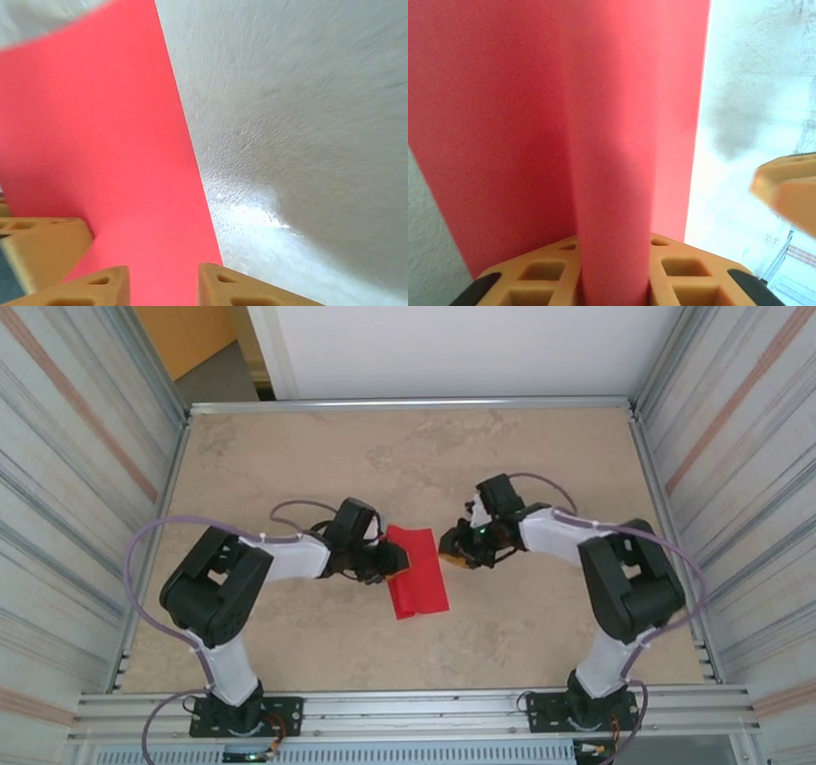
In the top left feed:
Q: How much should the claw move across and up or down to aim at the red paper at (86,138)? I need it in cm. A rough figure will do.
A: Left: 4 centimetres, then up: 2 centimetres
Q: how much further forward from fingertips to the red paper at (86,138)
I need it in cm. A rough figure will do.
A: 6 centimetres
